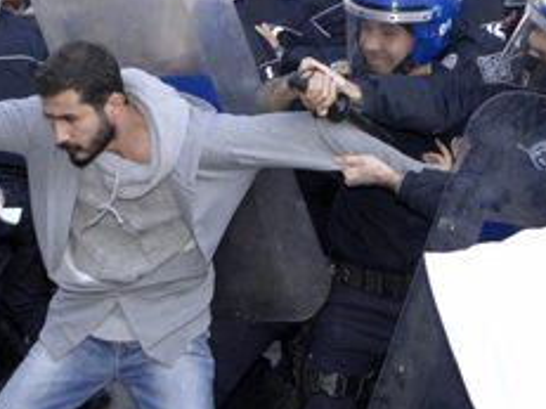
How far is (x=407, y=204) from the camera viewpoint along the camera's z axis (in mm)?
3809

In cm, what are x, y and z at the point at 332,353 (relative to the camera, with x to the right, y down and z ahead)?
(16, 40, 420)

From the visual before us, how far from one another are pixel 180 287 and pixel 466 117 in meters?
0.92

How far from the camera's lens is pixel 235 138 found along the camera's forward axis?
389 cm

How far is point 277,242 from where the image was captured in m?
4.24

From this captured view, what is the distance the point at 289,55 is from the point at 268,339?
5.18 feet

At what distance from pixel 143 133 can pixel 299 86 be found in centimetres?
44

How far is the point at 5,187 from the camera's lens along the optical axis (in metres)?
5.24

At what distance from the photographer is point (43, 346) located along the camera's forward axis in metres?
4.02

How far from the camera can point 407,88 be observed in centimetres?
412

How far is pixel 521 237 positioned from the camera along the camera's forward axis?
2.93m

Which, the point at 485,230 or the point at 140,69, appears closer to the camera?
the point at 485,230

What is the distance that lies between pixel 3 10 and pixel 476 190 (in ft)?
8.84

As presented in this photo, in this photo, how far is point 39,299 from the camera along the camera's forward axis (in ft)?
18.5

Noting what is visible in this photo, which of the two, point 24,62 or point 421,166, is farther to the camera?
point 24,62

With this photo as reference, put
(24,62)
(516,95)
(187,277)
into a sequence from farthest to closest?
(24,62), (187,277), (516,95)

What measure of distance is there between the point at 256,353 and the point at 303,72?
1.06m

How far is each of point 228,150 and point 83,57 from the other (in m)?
0.44

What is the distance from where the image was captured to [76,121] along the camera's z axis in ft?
12.2

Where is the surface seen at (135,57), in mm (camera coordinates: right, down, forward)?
(-397, -424, 4419)

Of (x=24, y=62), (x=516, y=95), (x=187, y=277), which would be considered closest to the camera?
(x=516, y=95)

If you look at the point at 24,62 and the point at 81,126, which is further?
the point at 24,62

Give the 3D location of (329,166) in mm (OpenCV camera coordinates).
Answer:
(141, -95, 3826)
